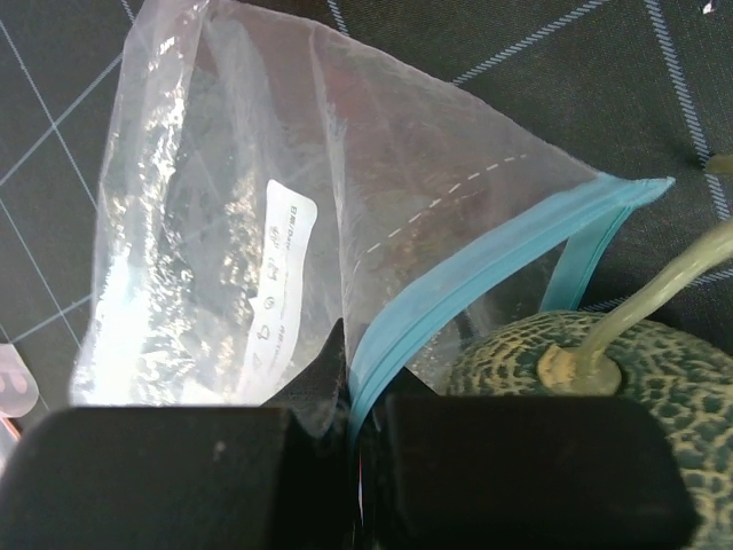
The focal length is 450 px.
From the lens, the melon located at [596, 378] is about 12.2 centimeters away.
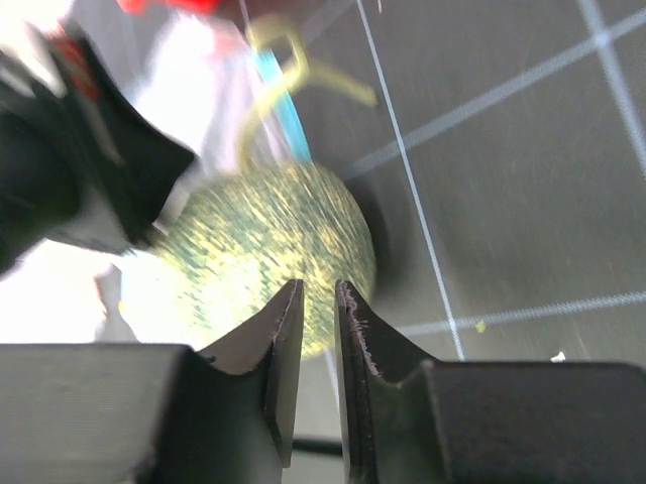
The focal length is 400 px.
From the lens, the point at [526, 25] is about 18.8 centimeters away.
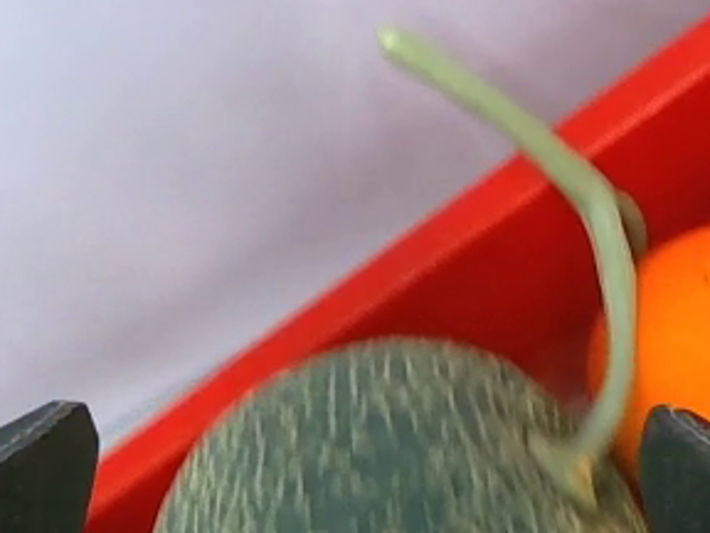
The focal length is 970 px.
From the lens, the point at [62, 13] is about 20.4 centimeters away.
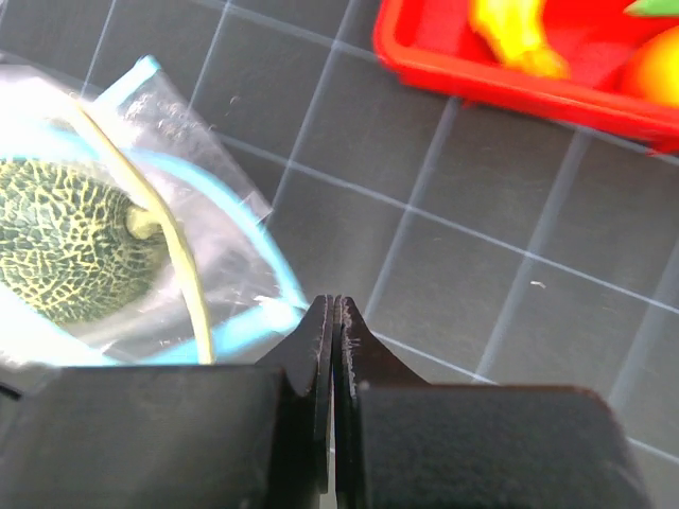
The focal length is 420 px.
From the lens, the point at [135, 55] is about 37.3 centimeters away.
